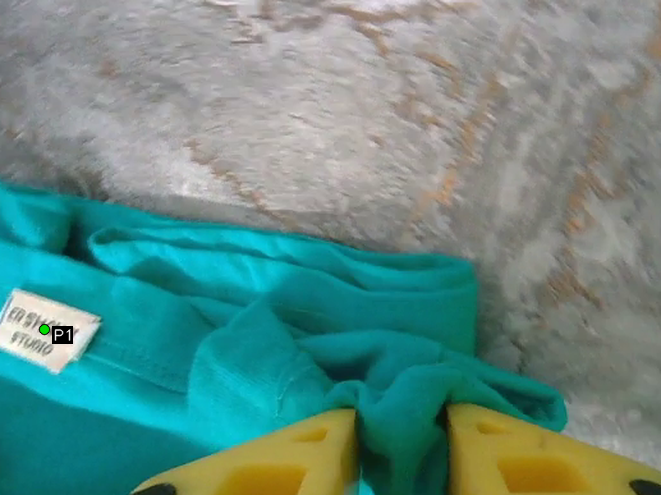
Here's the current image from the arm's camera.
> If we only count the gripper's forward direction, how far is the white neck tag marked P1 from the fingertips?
3.6 cm
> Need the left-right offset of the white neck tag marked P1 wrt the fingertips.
9.2 cm to the left
